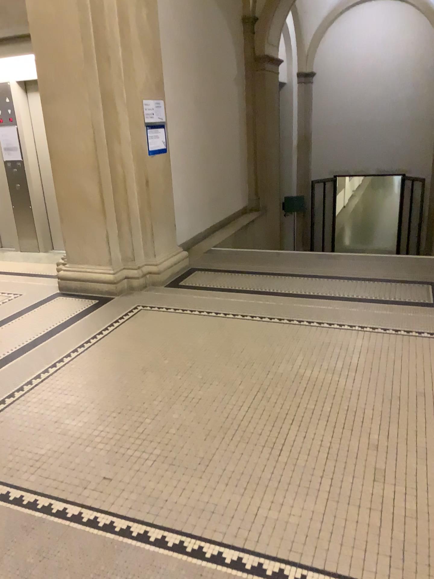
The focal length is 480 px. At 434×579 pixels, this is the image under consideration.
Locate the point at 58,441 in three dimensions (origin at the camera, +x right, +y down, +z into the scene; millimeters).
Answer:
(-844, 847, 2578)

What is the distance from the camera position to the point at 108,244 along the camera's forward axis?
4863 millimetres

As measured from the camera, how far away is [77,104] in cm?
435

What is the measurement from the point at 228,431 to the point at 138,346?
4.28ft

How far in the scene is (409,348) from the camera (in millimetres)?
3377

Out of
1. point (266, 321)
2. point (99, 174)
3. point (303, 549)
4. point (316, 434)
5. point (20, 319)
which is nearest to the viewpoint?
point (303, 549)

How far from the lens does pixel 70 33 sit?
417cm

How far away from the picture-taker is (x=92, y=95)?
4.33m

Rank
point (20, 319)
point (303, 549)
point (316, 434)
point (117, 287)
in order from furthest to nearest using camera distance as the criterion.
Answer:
1. point (117, 287)
2. point (20, 319)
3. point (316, 434)
4. point (303, 549)

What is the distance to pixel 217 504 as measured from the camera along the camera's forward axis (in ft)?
6.83

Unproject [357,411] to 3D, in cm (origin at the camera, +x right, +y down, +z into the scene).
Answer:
(78, 71, 267)

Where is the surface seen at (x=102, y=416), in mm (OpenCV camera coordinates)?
(-660, 767, 2773)

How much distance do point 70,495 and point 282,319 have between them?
7.43 ft

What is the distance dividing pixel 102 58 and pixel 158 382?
300 centimetres

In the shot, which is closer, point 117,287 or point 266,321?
point 266,321

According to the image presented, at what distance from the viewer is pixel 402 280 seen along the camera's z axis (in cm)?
468

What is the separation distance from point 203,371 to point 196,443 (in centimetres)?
77

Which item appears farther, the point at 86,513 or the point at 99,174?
the point at 99,174

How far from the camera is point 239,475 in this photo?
2.25 metres

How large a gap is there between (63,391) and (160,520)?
132cm

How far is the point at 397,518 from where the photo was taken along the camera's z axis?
6.43 feet

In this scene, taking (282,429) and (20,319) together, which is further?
(20,319)

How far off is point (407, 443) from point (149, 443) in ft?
4.29
